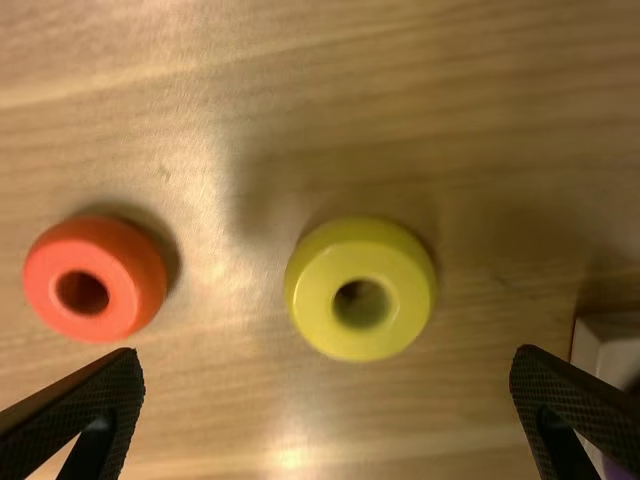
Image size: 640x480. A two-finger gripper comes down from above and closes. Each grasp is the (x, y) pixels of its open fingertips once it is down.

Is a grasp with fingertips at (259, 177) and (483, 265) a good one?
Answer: No

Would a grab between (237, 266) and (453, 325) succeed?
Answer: Yes

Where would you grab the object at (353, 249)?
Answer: [[254, 287], [462, 267]]

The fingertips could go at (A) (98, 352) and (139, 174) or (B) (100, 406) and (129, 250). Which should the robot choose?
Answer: A

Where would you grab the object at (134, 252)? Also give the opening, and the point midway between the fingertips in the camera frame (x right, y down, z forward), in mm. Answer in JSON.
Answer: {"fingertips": [[33, 197], [178, 334]], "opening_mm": 66, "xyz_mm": [-74, 11, 135]}

